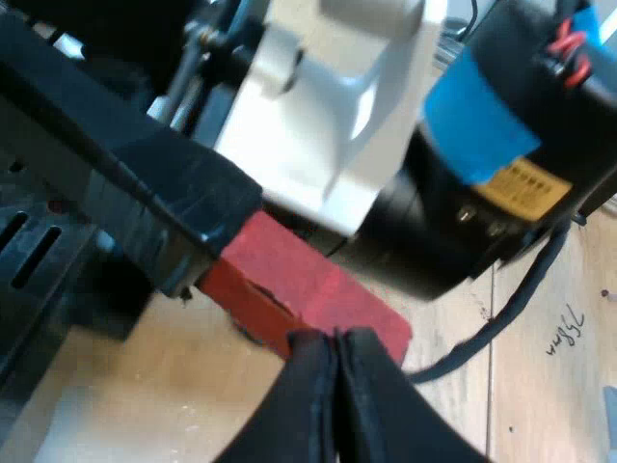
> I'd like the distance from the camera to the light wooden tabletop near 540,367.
about 43.2 cm
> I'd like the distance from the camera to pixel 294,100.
about 18.5 cm
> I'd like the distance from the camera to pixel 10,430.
about 23.4 cm
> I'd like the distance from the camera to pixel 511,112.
about 17.3 cm
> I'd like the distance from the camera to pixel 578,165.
about 17.6 cm
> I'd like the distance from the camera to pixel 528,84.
about 16.8 cm
